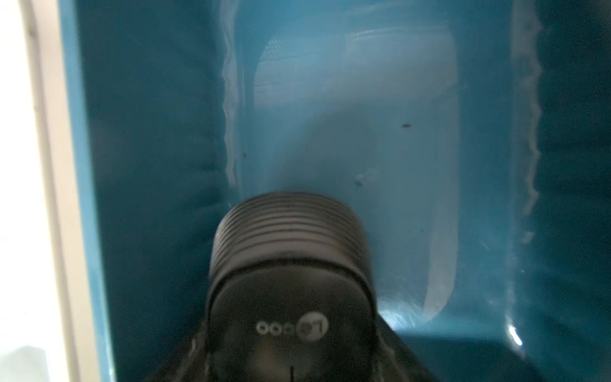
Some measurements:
I need to know whether the black mouse at (291,265) is less than 3 centimeters from the hand's fingertips. Reply YES or NO.
Answer:
NO
